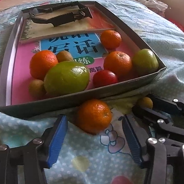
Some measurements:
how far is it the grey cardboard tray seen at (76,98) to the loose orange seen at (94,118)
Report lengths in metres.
A string stretched from the grey cardboard tray seen at (76,98) to the loose orange seen at (94,118) would measure 0.027 metres.
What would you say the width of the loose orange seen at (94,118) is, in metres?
The breadth of the loose orange seen at (94,118) is about 0.037 metres.
